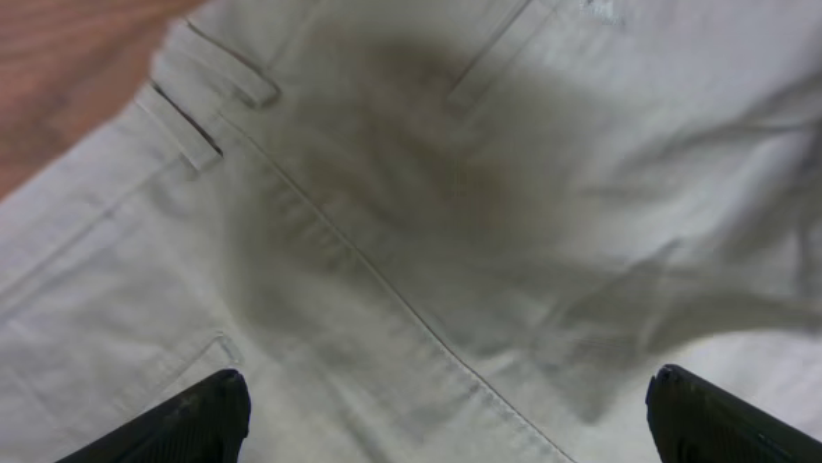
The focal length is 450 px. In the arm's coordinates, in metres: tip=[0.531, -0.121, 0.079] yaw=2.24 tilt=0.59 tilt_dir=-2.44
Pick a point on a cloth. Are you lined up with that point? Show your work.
Cloth: pixel (443, 198)
Going straight down, the gripper lands at: (449, 345)
Error right in the image ~ -0.003 m
Error up in the image ~ 0.059 m
Image right, in the arm's axes = (cos(yaw), sin(yaw)) = (cos(2.24), sin(2.24)) = (-0.620, 0.784)
Image up, in the arm's axes = (-sin(yaw), cos(yaw)) = (-0.784, -0.620)
Move = error right * image right + error up * image up = -0.003 * (-0.620, 0.784) + 0.059 * (-0.784, -0.620) = (-0.044, -0.039) m
Goal = tip + move = (0.531, -0.121) + (-0.044, -0.039) = (0.487, -0.160) m
Length of the move = sqrt((-0.044)**2 + (-0.039)**2) = 0.059 m
Lined up (within 0.02 m)? 0.059 >= 0.02, so no
